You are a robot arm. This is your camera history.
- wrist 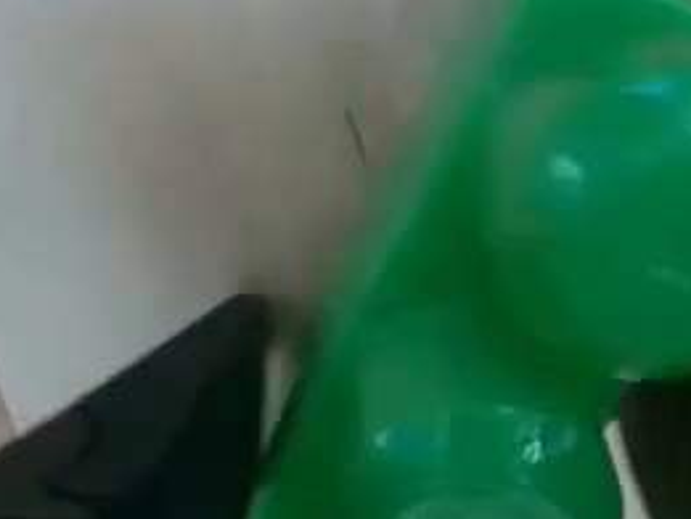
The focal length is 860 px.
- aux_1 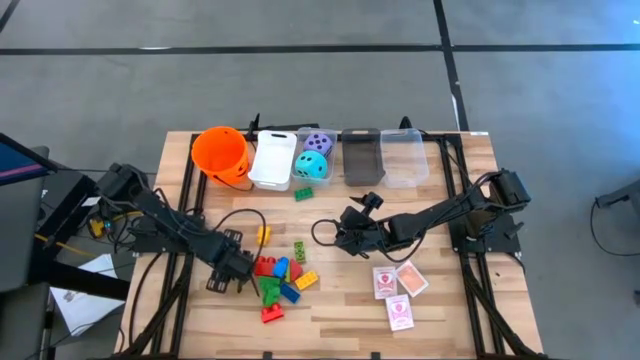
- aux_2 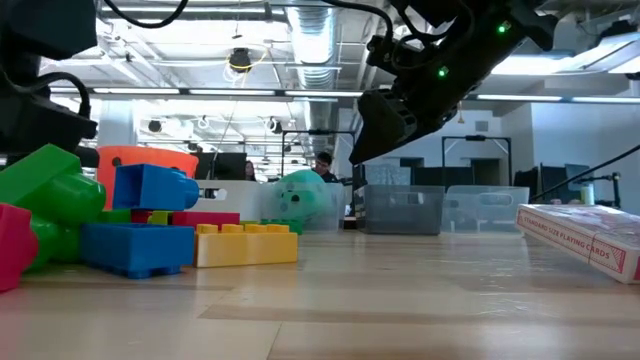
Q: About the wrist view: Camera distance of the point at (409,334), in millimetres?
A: 83
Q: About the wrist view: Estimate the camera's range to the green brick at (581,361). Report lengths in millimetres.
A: 75
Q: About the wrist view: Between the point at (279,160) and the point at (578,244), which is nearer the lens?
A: point at (578,244)
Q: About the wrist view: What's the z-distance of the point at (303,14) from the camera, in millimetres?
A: 92
